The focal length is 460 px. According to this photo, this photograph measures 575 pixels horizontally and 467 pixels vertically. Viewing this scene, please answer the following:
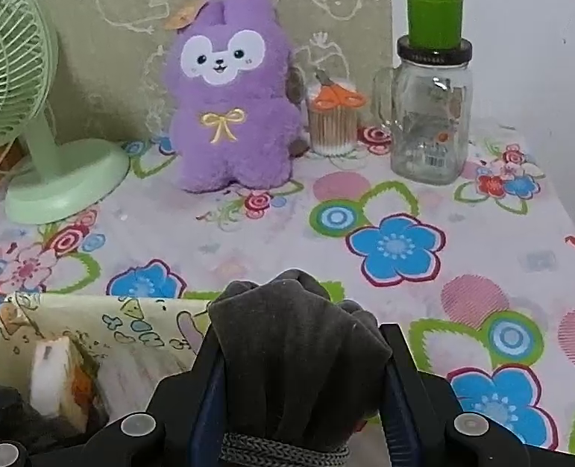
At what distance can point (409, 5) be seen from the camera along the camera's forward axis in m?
0.367

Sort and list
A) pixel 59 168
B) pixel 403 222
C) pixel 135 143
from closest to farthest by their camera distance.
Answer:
pixel 403 222 < pixel 59 168 < pixel 135 143

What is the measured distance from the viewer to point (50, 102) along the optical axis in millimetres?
581

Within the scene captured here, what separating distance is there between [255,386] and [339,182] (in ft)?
1.249

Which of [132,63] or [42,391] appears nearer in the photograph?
[42,391]

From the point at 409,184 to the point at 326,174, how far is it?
0.290 ft

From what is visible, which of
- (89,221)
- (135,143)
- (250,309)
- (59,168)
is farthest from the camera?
(135,143)

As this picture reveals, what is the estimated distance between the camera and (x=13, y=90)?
14.06 inches

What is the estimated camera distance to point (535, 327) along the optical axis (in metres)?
0.297

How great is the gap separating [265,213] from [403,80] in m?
0.184

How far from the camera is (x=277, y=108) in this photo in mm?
454

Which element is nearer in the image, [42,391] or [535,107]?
[42,391]

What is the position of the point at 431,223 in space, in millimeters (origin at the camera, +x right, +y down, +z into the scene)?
(130, -9, 404)

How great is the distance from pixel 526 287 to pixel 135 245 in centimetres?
35.1

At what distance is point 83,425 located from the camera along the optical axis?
211 millimetres

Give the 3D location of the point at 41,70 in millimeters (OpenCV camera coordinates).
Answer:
(-230, -149, 365)

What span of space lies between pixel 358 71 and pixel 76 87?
15.00 inches

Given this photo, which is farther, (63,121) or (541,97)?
(63,121)

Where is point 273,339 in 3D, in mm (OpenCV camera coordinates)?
(-3, 25, 106)

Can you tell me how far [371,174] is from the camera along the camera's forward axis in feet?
1.559

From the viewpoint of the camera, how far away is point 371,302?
340mm

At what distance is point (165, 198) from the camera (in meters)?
0.484

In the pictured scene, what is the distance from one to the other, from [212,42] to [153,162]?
175 mm
